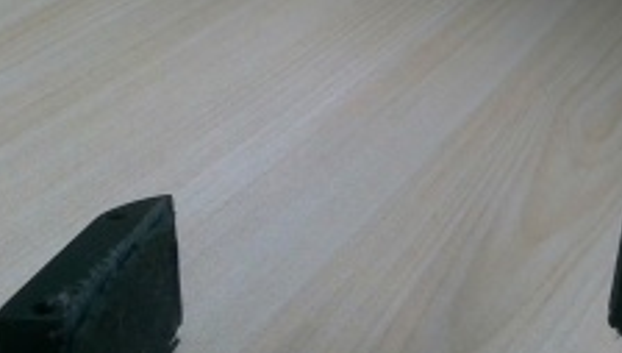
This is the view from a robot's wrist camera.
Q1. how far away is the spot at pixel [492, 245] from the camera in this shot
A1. 0.164 m.

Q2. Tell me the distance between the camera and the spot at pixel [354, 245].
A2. 0.157 m.

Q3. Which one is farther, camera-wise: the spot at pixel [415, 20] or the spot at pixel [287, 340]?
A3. The spot at pixel [415, 20].

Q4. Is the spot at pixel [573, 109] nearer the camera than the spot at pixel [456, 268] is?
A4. No.

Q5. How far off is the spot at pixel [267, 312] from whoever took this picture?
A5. 0.143 m.

